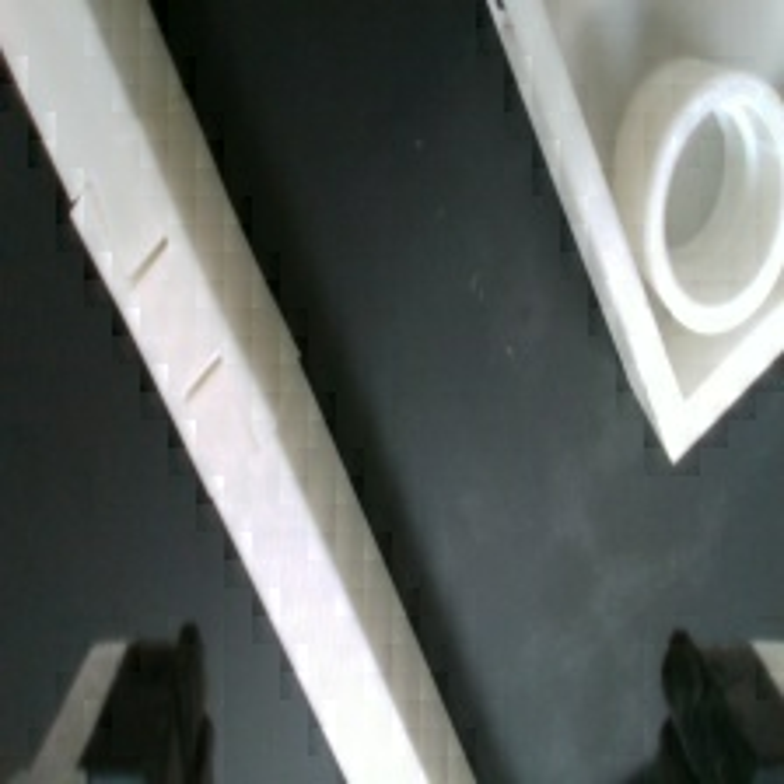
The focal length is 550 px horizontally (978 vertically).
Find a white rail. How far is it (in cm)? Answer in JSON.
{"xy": [218, 404], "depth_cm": 13.6}
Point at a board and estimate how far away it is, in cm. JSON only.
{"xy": [264, 428], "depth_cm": 13.8}
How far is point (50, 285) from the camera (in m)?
0.162
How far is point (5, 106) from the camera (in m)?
0.152
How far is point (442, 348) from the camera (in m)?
0.162
